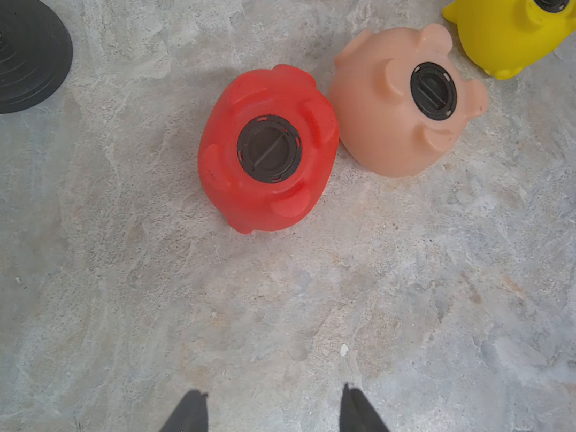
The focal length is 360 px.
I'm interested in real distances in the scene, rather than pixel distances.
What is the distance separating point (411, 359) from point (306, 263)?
0.116 meters

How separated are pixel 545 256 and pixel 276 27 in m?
0.345

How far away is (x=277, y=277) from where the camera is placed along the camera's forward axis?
1.014 ft

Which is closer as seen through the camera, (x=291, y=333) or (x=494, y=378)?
(x=291, y=333)

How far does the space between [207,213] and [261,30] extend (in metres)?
0.191

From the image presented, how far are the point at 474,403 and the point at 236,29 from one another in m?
0.392

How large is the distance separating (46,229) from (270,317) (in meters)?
0.193

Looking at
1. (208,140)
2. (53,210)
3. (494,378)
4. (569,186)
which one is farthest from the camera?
(569,186)

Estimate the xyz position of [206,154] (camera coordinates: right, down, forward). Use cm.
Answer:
(-5.6, -3.9, 24.0)

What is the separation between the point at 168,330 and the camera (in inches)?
11.19

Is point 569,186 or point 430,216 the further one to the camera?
point 569,186

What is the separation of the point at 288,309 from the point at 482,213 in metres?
0.213

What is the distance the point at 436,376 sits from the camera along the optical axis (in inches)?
12.44

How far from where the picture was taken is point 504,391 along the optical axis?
0.324 m

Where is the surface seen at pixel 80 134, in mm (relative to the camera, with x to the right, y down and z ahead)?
(-182, -67, 304)

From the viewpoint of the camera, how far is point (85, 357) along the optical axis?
0.270 m

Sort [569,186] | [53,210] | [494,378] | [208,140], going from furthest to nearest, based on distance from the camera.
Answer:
[569,186], [494,378], [53,210], [208,140]

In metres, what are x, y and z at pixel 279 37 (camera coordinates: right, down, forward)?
(-0.010, -0.174, 0.365)

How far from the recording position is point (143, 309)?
0.284m

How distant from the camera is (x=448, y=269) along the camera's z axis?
13.38 inches

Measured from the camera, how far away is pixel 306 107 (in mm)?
244

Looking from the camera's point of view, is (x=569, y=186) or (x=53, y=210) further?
(x=569, y=186)

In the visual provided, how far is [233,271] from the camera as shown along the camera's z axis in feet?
0.996
